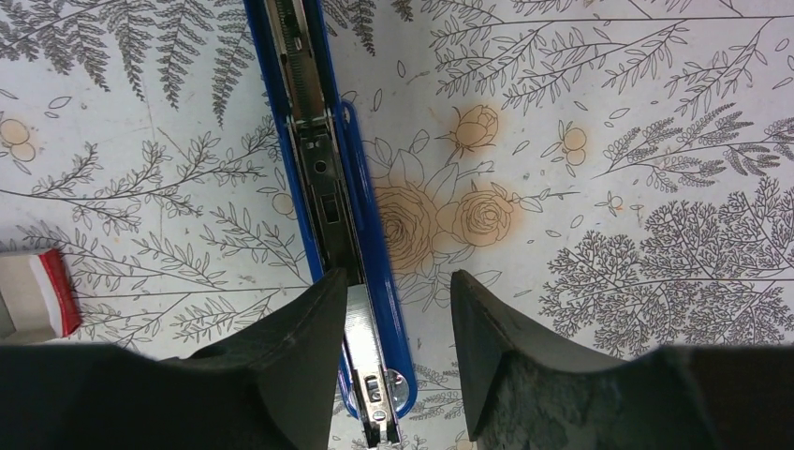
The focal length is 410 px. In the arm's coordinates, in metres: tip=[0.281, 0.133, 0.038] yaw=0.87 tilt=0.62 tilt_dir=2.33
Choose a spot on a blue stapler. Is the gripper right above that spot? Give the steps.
Blue stapler: pixel (316, 117)
Going straight down, the gripper lands at: (393, 251)
Gap right in the image ~ -0.027 m
Gap up in the image ~ 0.058 m
Image right, in the arm's axes = (cos(yaw), sin(yaw)) = (cos(0.87), sin(0.87)) = (0.645, 0.764)
Image up, in the arm's axes = (-sin(yaw), cos(yaw)) = (-0.764, 0.645)
Move = gap right * image right + gap up * image up = -0.027 * (0.645, 0.764) + 0.058 * (-0.764, 0.645) = (-0.062, 0.017) m
Goal = tip + move = (0.281, 0.133) + (-0.062, 0.017) = (0.219, 0.150) m
Distance to move = sqrt((-0.062)**2 + 0.017**2) = 0.064 m
Lined up (within 0.02 m)? 0.064 >= 0.02, so no
